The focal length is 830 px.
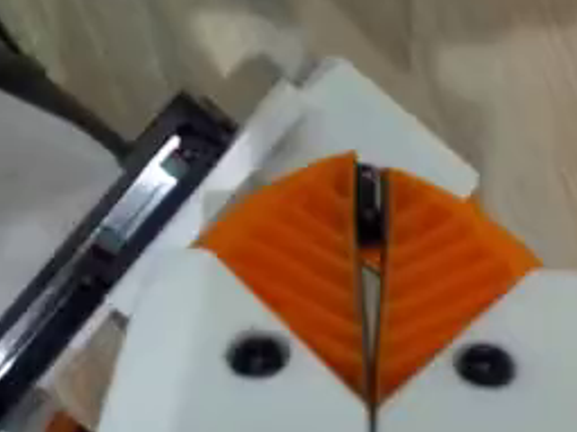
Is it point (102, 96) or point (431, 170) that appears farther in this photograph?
point (102, 96)

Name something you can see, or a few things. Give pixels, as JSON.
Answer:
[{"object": "screw", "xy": [369, 213]}]

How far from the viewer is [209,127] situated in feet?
0.68

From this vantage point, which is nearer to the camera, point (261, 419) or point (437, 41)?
point (261, 419)

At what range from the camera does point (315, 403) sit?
0.12 meters

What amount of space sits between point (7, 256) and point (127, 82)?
0.21 metres

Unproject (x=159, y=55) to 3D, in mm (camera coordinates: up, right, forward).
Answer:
(76, -61, 390)

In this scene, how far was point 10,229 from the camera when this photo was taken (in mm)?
188

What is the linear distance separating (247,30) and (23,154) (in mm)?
224

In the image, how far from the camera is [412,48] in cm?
38.2

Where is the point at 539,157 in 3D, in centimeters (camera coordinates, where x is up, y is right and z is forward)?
(2.8, 12.1, 39.2)

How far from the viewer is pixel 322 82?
0.705 ft

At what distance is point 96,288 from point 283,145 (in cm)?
5.9

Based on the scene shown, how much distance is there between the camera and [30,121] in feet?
0.57

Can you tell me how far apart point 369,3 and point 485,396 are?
11.32 inches

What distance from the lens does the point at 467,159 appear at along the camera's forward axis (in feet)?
1.29

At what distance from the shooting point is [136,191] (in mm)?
207
